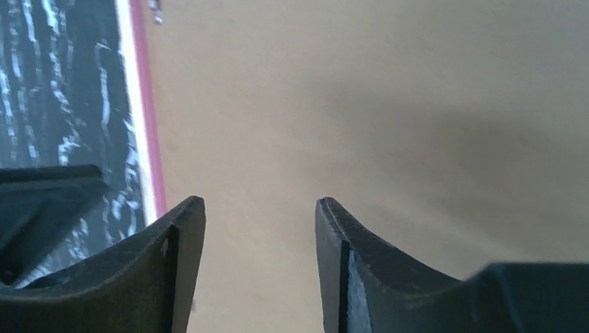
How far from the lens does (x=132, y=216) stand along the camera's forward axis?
0.370 metres

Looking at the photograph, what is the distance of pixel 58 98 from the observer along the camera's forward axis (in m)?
0.407

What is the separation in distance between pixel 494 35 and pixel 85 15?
1.024 ft

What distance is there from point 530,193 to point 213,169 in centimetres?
17.4

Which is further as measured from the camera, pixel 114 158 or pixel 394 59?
pixel 114 158

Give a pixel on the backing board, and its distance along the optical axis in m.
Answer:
(410, 46), 0.174 m

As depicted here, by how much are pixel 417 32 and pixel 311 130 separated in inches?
2.78

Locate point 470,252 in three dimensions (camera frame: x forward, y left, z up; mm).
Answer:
(180, -74, -36)

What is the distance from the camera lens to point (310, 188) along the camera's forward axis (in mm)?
225

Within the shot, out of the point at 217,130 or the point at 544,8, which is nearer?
the point at 544,8

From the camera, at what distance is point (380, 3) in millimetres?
176

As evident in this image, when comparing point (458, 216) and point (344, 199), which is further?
point (344, 199)

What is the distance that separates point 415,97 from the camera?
0.178m

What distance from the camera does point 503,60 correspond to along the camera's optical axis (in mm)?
154

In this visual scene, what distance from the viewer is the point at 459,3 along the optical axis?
0.518 ft

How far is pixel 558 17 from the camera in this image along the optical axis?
14.0 centimetres

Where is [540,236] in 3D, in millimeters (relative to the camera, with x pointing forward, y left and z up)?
(160, -92, -26)

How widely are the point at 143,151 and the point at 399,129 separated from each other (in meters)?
0.204
